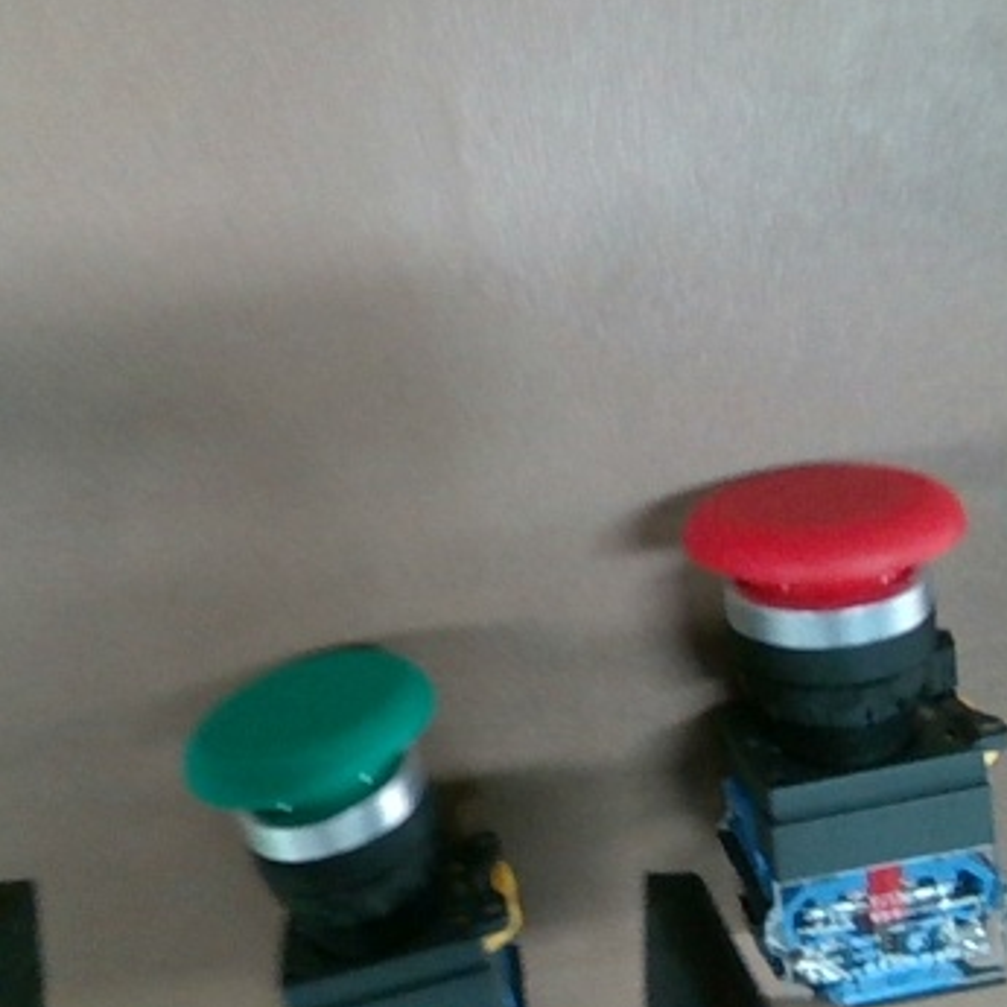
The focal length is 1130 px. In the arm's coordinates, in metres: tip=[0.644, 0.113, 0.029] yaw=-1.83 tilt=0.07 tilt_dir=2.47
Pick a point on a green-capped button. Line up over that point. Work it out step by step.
Green-capped button: at (310, 731)
Where the gripper would land: (341, 902)
Error right in the picture: about -0.004 m
Error up in the picture: about 0.025 m
Picture right, in the arm's axes = (cos(yaw), sin(yaw)) = (cos(-1.83), sin(-1.83)) = (-0.256, -0.967)
Picture up, in the arm's axes = (-sin(yaw), cos(yaw)) = (0.967, -0.256)
Move = error right * picture right + error up * picture up = -0.004 * (-0.256, -0.967) + 0.025 * (0.967, -0.256) = (0.025, -0.003) m
New position = tip + move = (0.644, 0.113) + (0.025, -0.003) = (0.669, 0.110) m
Distance to move = sqrt(0.025^2 + (-0.003)^2) = 0.025 m
Lined up to begin with (within 0.02 m)? 0.025 >= 0.02, so no
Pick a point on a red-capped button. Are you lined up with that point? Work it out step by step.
Red-capped button: at (827, 532)
Where the gripper would land: (341, 902)
Error right in the picture: about 0.068 m
Error up in the picture: about 0.054 m
Picture right, in the arm's axes = (cos(yaw), sin(yaw)) = (cos(-1.83), sin(-1.83)) = (-0.256, -0.967)
Picture up, in the arm's axes = (-sin(yaw), cos(yaw)) = (0.967, -0.256)
Move = error right * picture right + error up * picture up = 0.068 * (-0.256, -0.967) + 0.054 * (0.967, -0.256) = (0.035, -0.080) m
New position = tip + move = (0.644, 0.113) + (0.035, -0.080) = (0.679, 0.033) m
Distance to move = sqrt(0.035^2 + (-0.080)^2) = 0.087 m
Lined up (within 0.02 m)? 0.087 >= 0.02, so no
